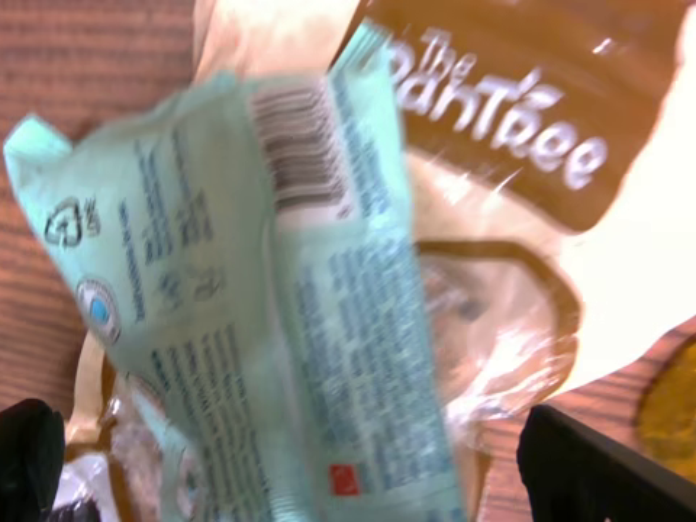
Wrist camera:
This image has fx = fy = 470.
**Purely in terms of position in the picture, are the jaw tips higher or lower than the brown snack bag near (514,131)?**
lower

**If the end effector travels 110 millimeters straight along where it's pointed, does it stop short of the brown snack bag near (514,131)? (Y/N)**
N

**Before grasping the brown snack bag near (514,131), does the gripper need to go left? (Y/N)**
N

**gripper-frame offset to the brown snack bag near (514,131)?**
right 65 millimeters, up 47 millimeters, forward 63 millimeters

